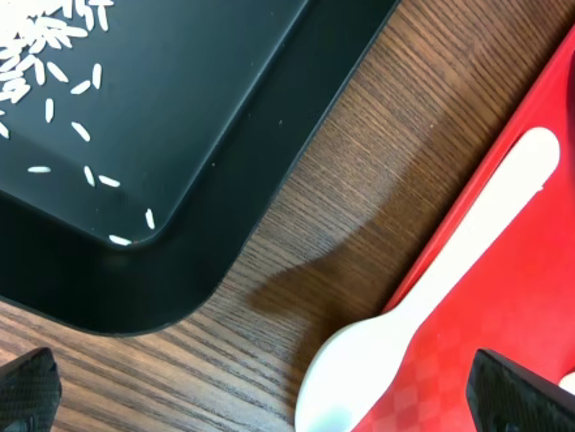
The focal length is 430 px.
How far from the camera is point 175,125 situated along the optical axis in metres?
0.134

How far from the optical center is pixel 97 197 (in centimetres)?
13.0

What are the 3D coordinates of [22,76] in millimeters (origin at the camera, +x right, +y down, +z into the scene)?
(-75, -39, 115)

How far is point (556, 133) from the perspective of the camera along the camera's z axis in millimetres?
189

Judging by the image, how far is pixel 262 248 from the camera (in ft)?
0.515

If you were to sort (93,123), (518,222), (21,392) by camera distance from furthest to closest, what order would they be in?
(518,222) → (93,123) → (21,392)

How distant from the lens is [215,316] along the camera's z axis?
0.515ft

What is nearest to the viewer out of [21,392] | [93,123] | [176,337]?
[21,392]

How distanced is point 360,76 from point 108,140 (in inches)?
3.52

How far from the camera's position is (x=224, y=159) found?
0.133m

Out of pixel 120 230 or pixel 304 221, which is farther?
pixel 304 221

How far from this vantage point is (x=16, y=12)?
111 millimetres

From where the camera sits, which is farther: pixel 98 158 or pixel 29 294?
pixel 98 158

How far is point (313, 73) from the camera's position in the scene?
117 millimetres

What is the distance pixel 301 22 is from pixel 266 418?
15.4 cm

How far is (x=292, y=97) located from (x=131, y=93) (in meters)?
0.050

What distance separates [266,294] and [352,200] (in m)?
0.049

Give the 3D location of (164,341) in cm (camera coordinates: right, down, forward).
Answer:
(-4.5, 4.6, 15.2)

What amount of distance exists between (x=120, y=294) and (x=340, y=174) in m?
0.089

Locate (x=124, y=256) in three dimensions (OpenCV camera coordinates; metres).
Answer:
(-0.053, 0.013, 0.134)

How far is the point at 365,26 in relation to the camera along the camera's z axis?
109 mm

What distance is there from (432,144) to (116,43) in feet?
0.397

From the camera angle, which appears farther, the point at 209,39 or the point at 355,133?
the point at 355,133
